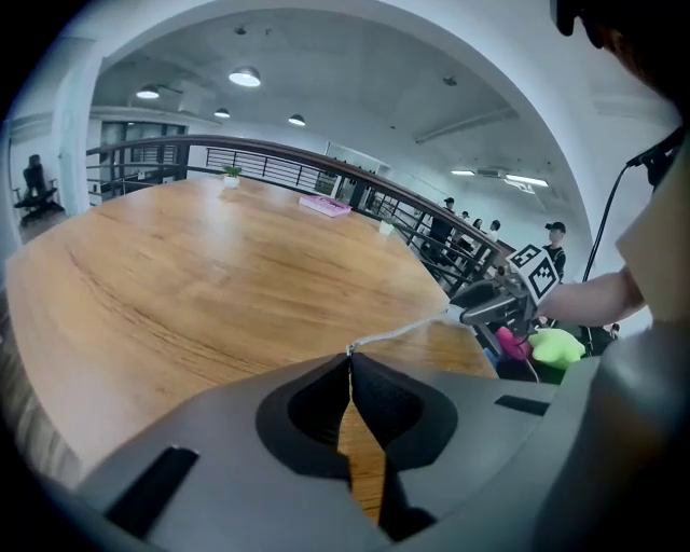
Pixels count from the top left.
> distance from camera to the tape at (405,330)? Use a full sentence.
Seen from the camera, the tape at (405,330) lies at a depth of 22.2 cm.
> Checking: how far is the spot at (354,271) from my camera right now? Use a full sentence.
From where the picture was taken, the spot at (354,271) is about 32.2 cm away.
> Need depth of the spot at (300,179) from the camera. Use a full sentence.
The scene depth at the spot at (300,179) is 554.8 cm.
